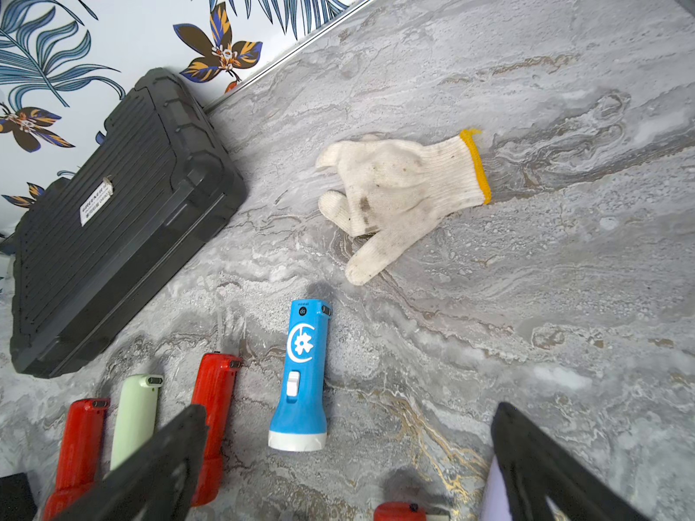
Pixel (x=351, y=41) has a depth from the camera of 40.2 cm.
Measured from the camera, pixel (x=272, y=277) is 34.1 cm away.
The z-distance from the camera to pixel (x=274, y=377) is 30.4 cm.
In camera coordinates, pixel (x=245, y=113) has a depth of 45.2 cm.
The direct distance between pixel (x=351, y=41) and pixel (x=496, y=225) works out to 32.1 cm.
